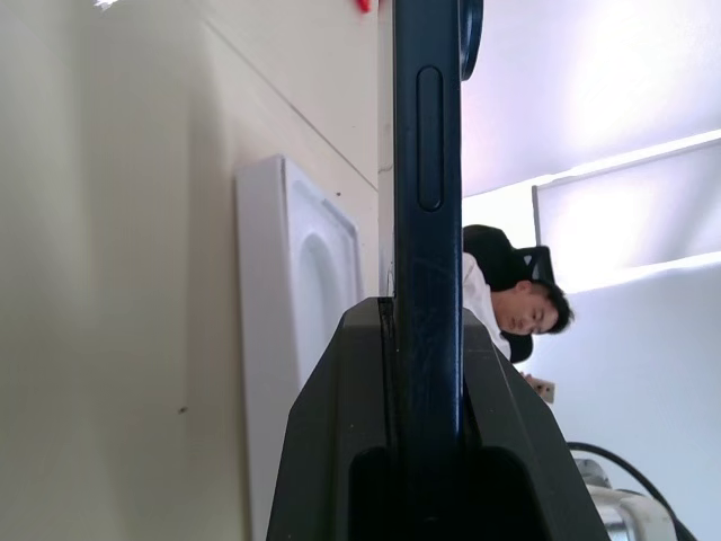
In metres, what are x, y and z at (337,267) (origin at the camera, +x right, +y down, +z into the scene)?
(-0.014, -0.003, 0.273)

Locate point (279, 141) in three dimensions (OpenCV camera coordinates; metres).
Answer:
(-0.042, -0.070, 0.235)

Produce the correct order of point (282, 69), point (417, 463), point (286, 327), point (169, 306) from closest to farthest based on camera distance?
point (417, 463), point (169, 306), point (286, 327), point (282, 69)

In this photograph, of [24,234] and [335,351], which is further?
[24,234]

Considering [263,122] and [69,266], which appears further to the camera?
[263,122]

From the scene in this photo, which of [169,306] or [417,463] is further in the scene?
[169,306]

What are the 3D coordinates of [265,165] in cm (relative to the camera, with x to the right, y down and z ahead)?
(-4.5, -5.2, 21.3)

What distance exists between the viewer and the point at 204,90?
18.2cm

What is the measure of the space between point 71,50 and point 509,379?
0.471 feet

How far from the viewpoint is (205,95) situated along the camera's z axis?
0.183 m

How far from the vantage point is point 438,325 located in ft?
0.203

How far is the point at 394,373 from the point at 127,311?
3.58 inches

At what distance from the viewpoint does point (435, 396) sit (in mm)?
61

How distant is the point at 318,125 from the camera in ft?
0.981

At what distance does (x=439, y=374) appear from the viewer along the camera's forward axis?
61 mm

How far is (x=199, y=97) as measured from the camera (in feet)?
0.587

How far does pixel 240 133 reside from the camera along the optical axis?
201 mm

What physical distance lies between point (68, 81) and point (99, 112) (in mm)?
11

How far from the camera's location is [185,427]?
0.133 metres

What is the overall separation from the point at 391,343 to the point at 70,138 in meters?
0.106

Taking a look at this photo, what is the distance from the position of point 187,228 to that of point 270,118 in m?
0.101

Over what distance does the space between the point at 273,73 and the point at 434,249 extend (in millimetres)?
222

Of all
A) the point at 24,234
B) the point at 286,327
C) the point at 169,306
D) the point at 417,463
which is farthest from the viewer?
the point at 286,327
